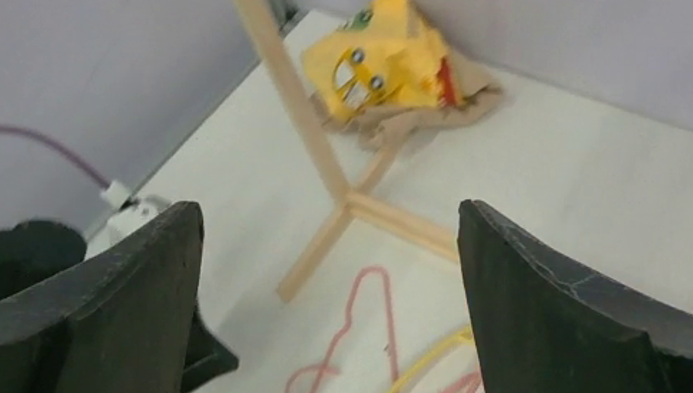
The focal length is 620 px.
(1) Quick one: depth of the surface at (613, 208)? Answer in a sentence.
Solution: The range from the camera to the surface at (613, 208) is 0.690 m.
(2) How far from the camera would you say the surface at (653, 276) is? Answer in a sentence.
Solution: The camera is separated from the surface at (653, 276) by 0.640 m.
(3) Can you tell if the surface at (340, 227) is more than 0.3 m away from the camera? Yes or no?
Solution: Yes
